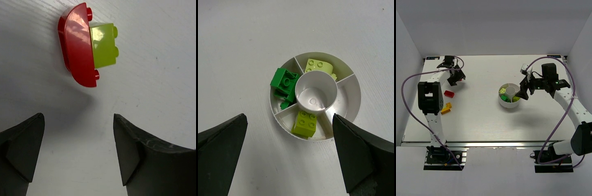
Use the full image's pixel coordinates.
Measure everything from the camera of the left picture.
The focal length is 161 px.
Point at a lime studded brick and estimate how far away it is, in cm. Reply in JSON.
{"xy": [104, 44], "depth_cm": 12.4}
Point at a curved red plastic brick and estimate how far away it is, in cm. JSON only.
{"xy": [76, 47], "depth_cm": 11.7}
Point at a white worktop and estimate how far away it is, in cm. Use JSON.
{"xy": [168, 94], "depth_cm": 20.9}
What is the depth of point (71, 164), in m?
0.21
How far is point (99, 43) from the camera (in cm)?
12.2
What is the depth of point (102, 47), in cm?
12.5
